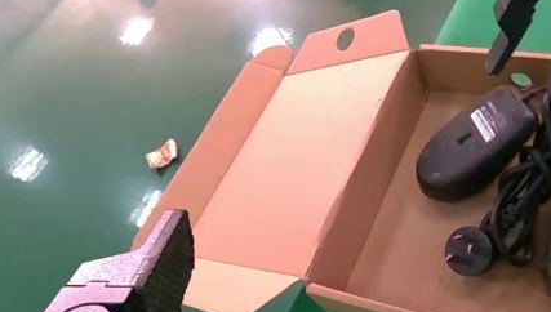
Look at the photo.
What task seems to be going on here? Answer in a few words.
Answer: packing or unpacking a corded device
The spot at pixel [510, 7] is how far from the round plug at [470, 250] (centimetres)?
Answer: approx. 16.5cm
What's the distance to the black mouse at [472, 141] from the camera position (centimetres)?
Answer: approx. 40.7cm
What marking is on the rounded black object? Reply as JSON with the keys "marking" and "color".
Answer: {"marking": "printed label", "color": "white"}
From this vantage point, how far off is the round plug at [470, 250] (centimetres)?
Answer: approx. 38.2cm
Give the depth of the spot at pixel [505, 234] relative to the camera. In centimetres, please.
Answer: approx. 38.3cm
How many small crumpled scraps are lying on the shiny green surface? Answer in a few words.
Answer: just one
